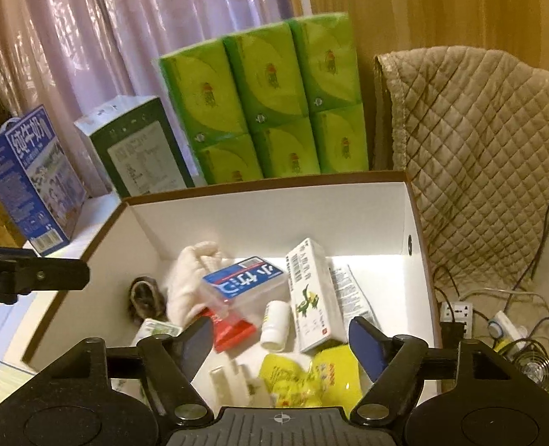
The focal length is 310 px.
Can you measure the spot at pixel (370, 192) to the spot at pixel (338, 179), in metres?
0.035
Can you measure the spot at pixel (425, 321) to the spot at pixel (276, 230), in metres?
0.206
Can you measure the spot at pixel (240, 385) to the spot at pixel (411, 208), in metres?
0.215
Could you check if the spot at pixel (411, 208) is closer to the camera than 0.6 m? Reply YES or NO.
YES
How far away from the viewer does the spot at pixel (129, 56) sit, in metres?
1.179
